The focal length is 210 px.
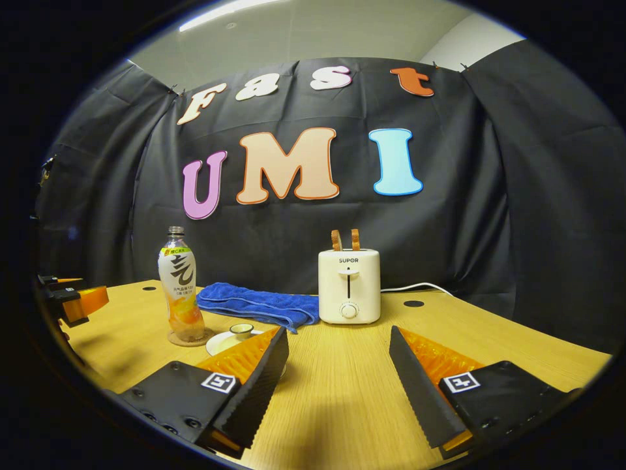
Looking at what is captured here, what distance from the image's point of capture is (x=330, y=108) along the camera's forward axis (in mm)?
820

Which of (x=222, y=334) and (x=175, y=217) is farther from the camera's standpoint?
(x=175, y=217)

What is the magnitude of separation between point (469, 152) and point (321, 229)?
718 millimetres

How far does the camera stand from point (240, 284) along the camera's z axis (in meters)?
0.846

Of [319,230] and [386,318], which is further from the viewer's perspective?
[319,230]

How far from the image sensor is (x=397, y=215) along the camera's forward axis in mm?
737

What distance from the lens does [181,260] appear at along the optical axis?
0.308 meters

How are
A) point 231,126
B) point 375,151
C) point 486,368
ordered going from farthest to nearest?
point 231,126, point 375,151, point 486,368

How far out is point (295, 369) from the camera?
0.245 meters

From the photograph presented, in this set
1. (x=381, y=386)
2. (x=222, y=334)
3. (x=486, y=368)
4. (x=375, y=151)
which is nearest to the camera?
(x=486, y=368)

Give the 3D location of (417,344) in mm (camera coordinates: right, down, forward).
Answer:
(64, 79, 103)

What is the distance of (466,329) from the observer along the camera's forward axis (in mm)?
285

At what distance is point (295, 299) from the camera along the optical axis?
1.785ft

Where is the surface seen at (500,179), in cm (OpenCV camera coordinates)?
(68.8, -25.0, 52.3)

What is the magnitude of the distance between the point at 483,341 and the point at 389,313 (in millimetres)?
267

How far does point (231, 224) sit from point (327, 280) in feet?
1.963

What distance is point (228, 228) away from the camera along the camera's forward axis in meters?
0.860

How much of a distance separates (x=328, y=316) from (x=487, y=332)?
336 mm

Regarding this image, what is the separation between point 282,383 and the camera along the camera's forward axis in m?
0.207

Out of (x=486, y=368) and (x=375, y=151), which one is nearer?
(x=486, y=368)

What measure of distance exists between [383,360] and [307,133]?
93.1 cm

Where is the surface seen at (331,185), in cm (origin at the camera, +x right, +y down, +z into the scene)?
(6.9, -22.2, 79.8)

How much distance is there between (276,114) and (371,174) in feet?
1.899
